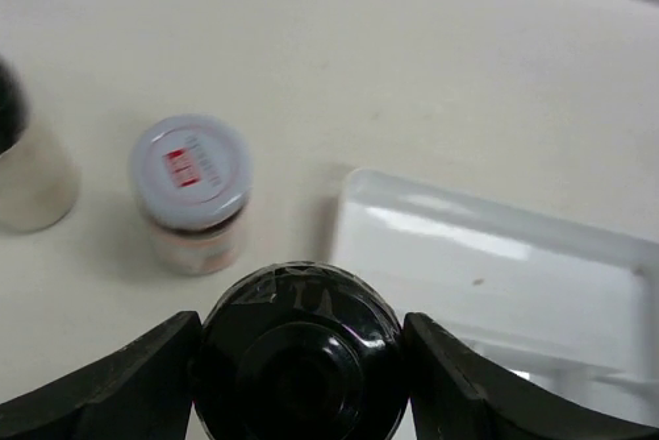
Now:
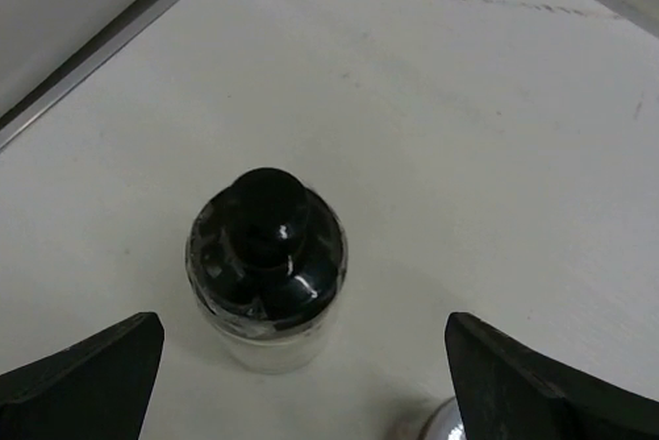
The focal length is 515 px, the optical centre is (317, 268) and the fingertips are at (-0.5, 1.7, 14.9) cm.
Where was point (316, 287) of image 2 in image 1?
out of view
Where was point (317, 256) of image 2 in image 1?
out of view
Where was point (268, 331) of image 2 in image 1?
out of view
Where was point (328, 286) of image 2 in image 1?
[0, 101]
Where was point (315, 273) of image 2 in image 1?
out of view
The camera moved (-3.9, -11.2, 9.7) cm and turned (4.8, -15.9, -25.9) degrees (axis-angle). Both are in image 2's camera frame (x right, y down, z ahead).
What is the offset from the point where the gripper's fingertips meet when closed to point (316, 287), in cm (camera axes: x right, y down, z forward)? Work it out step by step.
In image 1: out of view, so can't triangulate
Estimated depth: about 17.6 cm
Right of the camera = (x - centre x) * depth / focal length = (316 - 317) * 17.6 / 515 = 0.0 cm
Down from the camera = (y - centre y) * depth / focal length = (287 - 268) * 17.6 / 515 = 0.6 cm
From the fingertips = (right, down, depth) - fingertips = (0.0, 0.6, 17.6) - (-0.5, 1.7, 14.9) = (0.5, -1.1, 2.7) cm
Between the fingers? no
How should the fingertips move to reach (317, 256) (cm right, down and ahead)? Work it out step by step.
In image 1: out of view, so can't triangulate
Estimated depth: about 17.4 cm
Right of the camera = (x - centre x) * depth / focal length = (317 - 317) * 17.4 / 515 = 0.0 cm
Down from the camera = (y - centre y) * depth / focal length = (256 - 268) * 17.4 / 515 = -0.4 cm
From the fingertips = (right, down, depth) - fingertips = (0.0, -0.4, 17.4) - (-0.5, 1.7, 14.9) = (0.5, -2.1, 2.5) cm
Between the fingers? no
